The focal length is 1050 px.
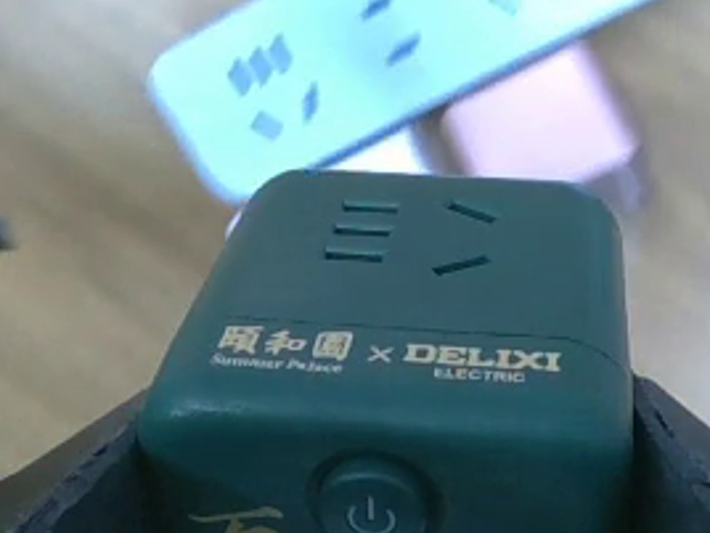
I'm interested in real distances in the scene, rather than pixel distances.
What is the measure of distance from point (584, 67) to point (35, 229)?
0.18 metres

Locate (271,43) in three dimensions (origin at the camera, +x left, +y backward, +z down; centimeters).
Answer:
(2.1, -27.2, -5.7)

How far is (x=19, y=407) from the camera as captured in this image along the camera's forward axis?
36.0 centimetres

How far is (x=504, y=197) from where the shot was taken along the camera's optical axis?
15.0 cm

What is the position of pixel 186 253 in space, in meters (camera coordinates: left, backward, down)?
(0.051, -0.327, -0.004)

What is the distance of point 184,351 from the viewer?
12.3 cm

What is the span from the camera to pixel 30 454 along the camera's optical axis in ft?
1.20

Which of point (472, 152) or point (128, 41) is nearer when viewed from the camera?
point (472, 152)

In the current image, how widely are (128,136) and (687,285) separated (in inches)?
6.71

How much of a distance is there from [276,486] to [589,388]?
37mm

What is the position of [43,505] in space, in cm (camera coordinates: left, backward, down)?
(2.9, -10.2, 2.3)

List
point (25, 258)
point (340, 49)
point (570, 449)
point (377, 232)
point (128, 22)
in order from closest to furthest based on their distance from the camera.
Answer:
point (570, 449), point (377, 232), point (340, 49), point (128, 22), point (25, 258)

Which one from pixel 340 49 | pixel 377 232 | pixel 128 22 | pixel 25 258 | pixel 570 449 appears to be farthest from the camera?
pixel 25 258

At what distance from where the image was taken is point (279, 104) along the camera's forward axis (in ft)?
0.91

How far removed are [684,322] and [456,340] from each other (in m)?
0.19

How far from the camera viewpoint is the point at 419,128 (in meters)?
0.27

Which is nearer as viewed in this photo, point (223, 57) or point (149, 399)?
point (149, 399)

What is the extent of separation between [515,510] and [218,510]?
34 mm

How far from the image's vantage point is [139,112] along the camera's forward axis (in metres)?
0.32

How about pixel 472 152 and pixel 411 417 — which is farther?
pixel 472 152

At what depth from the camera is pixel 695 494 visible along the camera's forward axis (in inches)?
3.87

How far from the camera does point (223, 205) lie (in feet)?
1.05
